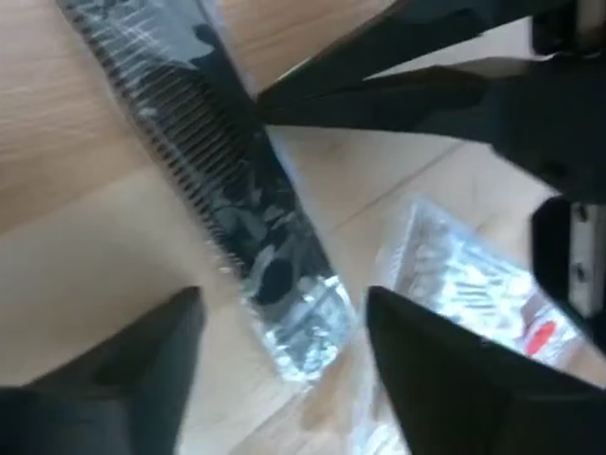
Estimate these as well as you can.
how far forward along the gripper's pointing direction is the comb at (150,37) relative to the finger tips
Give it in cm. The forward offset of the comb at (150,37) from the gripper's fingertips along the gripper's pointing direction is 0.8 cm.
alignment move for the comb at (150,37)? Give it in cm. The end effector points straight at the comb at (150,37) after shifting 3.4 cm left and 6.5 cm up.
